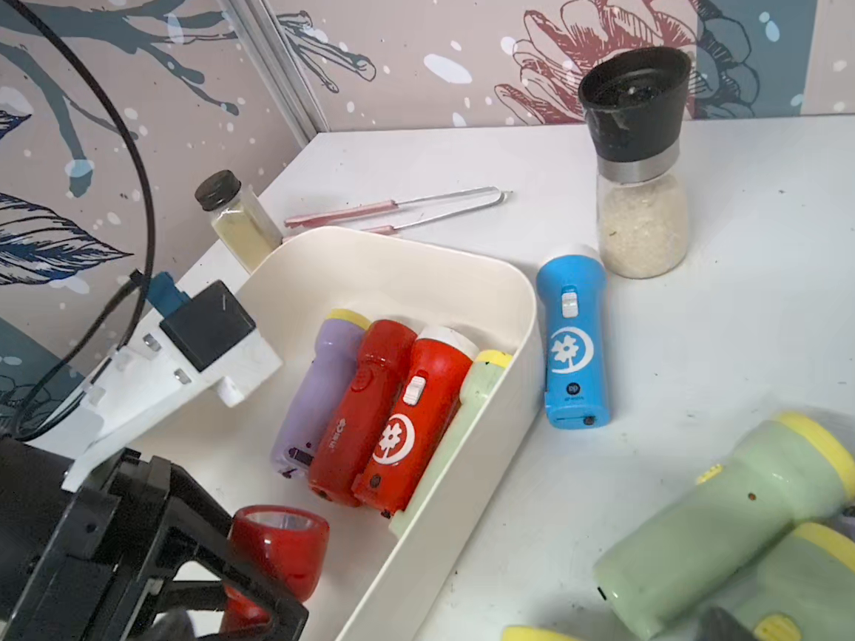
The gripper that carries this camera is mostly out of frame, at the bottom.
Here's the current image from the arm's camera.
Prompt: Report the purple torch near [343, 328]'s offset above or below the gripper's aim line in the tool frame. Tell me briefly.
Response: It's 67 millimetres down in the gripper's frame.

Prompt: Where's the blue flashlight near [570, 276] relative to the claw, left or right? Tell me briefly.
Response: Should be right.

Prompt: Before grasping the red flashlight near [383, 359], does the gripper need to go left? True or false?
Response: True

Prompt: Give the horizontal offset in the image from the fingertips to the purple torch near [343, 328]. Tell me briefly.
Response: Best guess: 80 millimetres to the left.

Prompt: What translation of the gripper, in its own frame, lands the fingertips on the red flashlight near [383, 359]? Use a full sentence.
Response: It's 46 millimetres to the left, 72 millimetres down and 244 millimetres forward.

